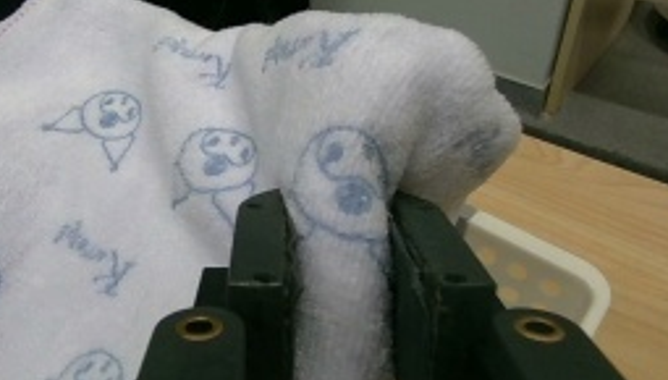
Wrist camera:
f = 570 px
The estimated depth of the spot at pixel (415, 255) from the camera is 8.2 cm.
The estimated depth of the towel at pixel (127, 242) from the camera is 12.3 cm.
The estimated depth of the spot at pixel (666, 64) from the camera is 161.0 cm.
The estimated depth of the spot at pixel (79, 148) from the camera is 14.6 cm.
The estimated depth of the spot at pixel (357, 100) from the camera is 9.0 cm.
